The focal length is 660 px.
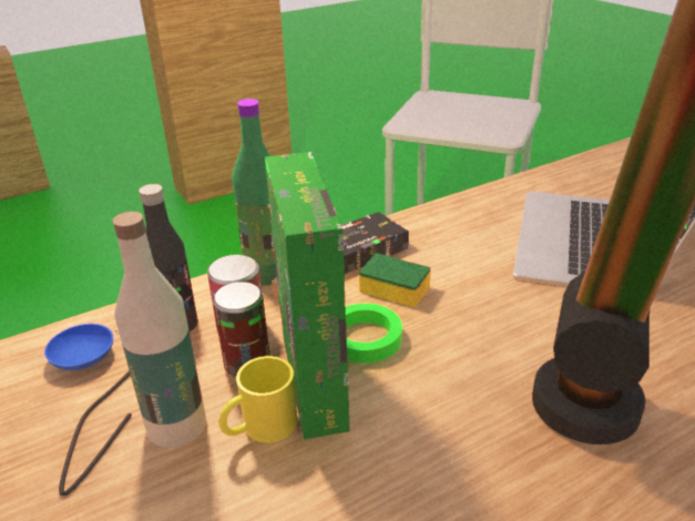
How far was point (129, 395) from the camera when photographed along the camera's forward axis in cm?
89.1

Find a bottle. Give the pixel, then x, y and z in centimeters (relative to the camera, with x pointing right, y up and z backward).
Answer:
(156,343), at (-21.0, -9.1, -72.5)

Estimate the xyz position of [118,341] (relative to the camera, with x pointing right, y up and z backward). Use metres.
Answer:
(-0.343, -0.122, -0.986)

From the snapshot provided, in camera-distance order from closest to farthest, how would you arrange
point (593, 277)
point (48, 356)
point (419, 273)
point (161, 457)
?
point (593, 277) → point (161, 457) → point (48, 356) → point (419, 273)

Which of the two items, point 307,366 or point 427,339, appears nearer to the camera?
point 307,366

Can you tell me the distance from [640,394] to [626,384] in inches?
3.65

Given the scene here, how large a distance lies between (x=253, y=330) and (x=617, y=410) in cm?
46.3

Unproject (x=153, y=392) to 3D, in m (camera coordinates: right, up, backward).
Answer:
(-0.224, -0.153, -0.762)

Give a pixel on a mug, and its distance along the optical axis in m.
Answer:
[264,409], 0.784 m

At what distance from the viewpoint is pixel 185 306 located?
3.207ft

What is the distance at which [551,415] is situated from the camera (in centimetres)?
80.9

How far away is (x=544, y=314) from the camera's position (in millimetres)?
1016

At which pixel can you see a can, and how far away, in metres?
(241, 325), 0.856 metres

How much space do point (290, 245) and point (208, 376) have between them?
337 mm

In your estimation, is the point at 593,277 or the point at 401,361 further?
the point at 401,361

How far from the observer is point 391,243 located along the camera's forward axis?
1.153m

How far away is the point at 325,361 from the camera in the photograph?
756 mm

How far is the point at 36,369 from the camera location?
939 mm

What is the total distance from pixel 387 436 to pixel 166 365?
0.282 meters

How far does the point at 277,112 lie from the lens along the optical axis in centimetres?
268.3
